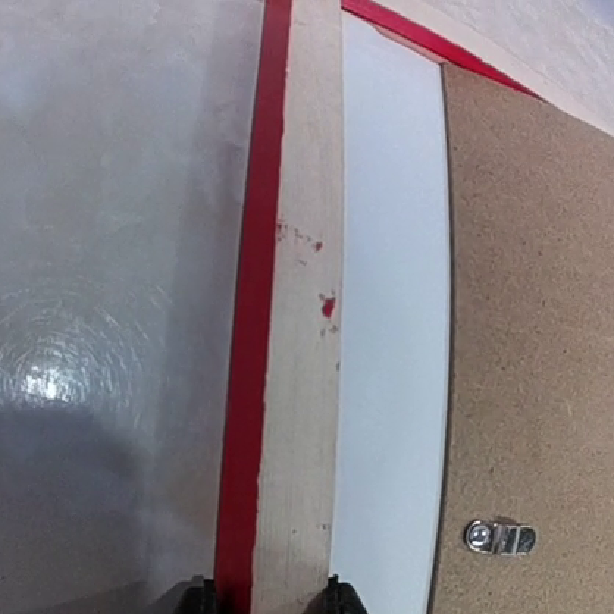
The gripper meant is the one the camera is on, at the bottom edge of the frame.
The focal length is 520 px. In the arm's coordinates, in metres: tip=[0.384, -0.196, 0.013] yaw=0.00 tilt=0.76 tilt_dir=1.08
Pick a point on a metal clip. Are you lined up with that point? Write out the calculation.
Metal clip: pixel (485, 536)
Going straight down, the gripper lands at: (266, 607)
Error right in the image ~ 0.056 m
Error up in the image ~ 0.008 m
Image right, in the arm's axes = (cos(yaw), sin(yaw)) = (cos(0.00), sin(0.00)) = (1.000, 0.000)
Image up, in the arm's axes = (-sin(yaw), cos(yaw)) = (0.000, 1.000)
Move = error right * image right + error up * image up = 0.056 * (1.000, 0.000) + 0.008 * (0.000, 1.000) = (0.056, 0.008) m
Target = tip + move = (0.384, -0.196) + (0.056, 0.008) = (0.440, -0.188) m
Distance to move = sqrt(0.056**2 + 0.008**2) = 0.057 m
Lined up (within 0.02 m)? 0.057 >= 0.02, so no
